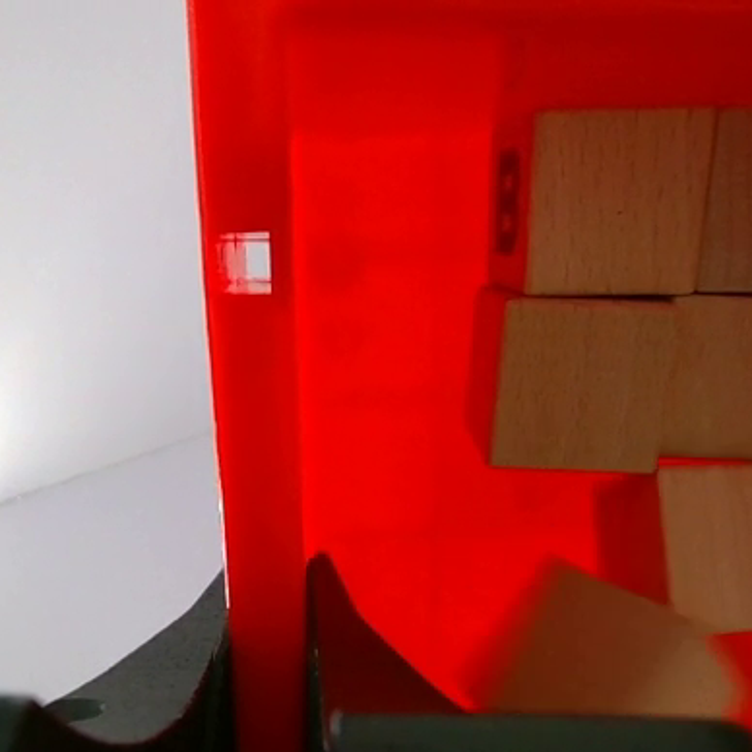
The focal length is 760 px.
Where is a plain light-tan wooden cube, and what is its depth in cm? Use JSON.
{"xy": [741, 528], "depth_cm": 17.0}
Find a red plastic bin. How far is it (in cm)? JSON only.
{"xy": [345, 111], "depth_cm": 14.6}
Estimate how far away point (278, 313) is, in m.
0.085
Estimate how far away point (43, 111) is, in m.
0.538
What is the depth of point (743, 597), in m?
0.171
